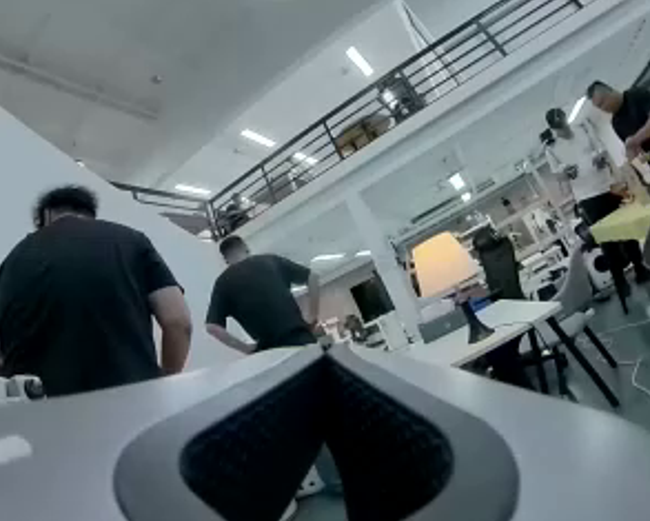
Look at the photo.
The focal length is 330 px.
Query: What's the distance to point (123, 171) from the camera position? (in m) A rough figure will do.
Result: 6.9
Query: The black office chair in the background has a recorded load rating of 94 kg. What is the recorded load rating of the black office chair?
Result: 94 kg
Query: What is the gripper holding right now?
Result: It doesn't appear to be holding anything.
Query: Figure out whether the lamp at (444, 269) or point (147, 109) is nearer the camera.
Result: lamp at (444, 269)
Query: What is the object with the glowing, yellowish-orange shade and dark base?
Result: It is a table lamp.
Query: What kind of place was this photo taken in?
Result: A large indoor workshop or office
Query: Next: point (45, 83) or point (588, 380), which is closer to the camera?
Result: point (588, 380)
